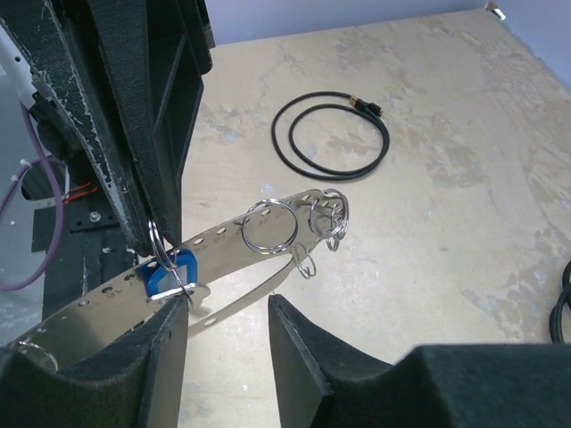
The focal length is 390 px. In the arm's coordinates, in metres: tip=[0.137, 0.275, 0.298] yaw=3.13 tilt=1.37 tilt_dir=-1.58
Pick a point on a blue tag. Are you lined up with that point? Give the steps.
Blue tag: at (159, 278)
Going straight down, the gripper lands at: (238, 395)
Error right in the picture ≈ -0.025 m
Error up in the picture ≈ 0.000 m
Picture right, in the arm's axes = (cos(yaw), sin(yaw)) = (cos(3.13), sin(3.13)) = (-1.000, 0.012)
Picture up, in the arm's axes = (-sin(yaw), cos(yaw)) = (-0.012, -1.000)
Move = error right * picture right + error up * picture up = -0.025 * (-1.000, 0.012) + 0.000 * (-0.012, -1.000) = (0.025, 0.000) m
Target = tip + move = (0.137, 0.275) + (0.025, 0.000) = (0.162, 0.275) m
Distance to move = sqrt(0.025^2 + 0.000^2) = 0.025 m
Lined up (within 0.02 m)? 0.025 >= 0.02, so no
